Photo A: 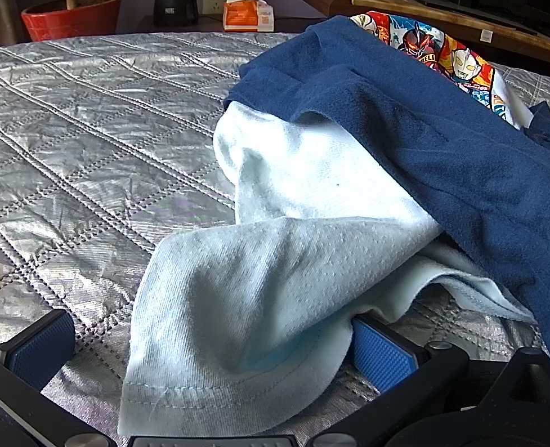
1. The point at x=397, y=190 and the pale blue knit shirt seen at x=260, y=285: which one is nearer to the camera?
The pale blue knit shirt seen at x=260, y=285, I think.
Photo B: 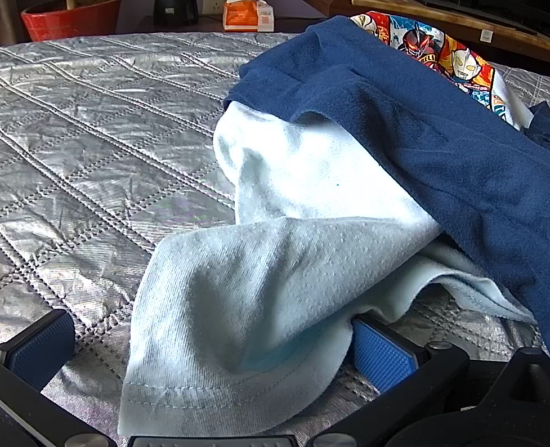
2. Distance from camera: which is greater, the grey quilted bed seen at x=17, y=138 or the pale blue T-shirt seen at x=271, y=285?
The grey quilted bed is more distant.
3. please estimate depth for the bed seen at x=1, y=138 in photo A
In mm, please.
Its depth is about 258 millimeters.
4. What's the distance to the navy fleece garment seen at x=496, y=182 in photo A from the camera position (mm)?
Maybe 151 millimeters.
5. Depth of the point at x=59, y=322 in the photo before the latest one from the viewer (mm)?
Roughly 119 millimeters from the viewpoint.
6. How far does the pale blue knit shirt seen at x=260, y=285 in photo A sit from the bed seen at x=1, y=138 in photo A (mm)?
The distance is about 242 millimeters.
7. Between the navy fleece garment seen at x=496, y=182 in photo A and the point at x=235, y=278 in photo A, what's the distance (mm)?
Roughly 108 millimeters.
